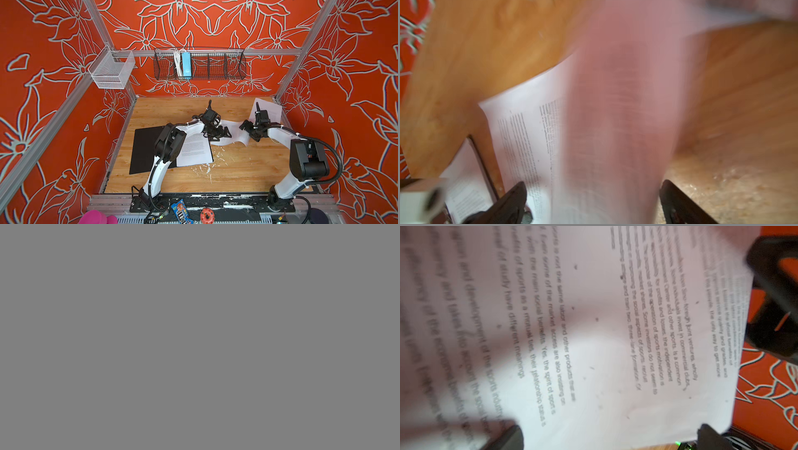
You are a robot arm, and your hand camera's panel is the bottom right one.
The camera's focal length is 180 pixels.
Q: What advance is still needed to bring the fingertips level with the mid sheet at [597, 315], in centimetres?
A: The mid sheet at [597, 315] is 3.9 centimetres ahead.
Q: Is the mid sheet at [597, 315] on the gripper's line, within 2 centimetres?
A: no
